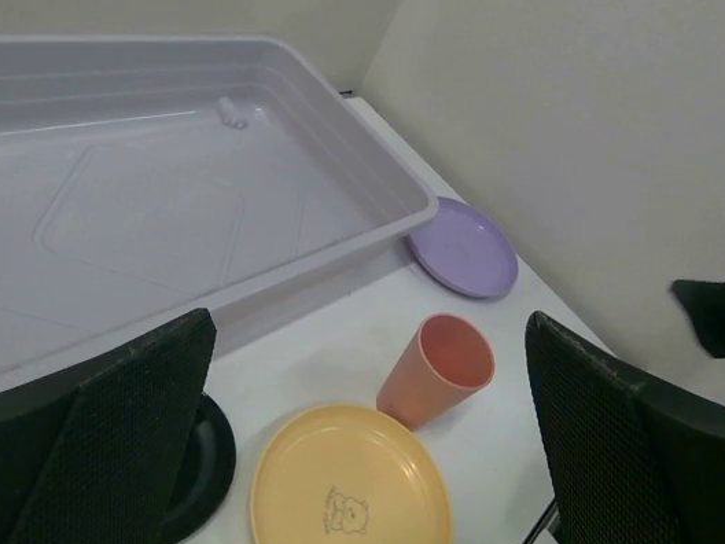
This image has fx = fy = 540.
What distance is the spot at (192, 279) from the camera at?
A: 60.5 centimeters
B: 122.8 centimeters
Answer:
A: 60.5 centimeters
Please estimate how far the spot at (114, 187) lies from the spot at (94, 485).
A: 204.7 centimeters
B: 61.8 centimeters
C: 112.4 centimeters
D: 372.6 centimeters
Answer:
B: 61.8 centimeters
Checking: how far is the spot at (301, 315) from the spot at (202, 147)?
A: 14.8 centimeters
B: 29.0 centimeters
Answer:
B: 29.0 centimeters
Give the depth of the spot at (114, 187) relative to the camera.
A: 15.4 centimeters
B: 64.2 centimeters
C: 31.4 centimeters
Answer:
B: 64.2 centimeters
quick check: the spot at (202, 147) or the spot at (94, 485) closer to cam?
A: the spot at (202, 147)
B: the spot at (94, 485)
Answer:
B: the spot at (94, 485)
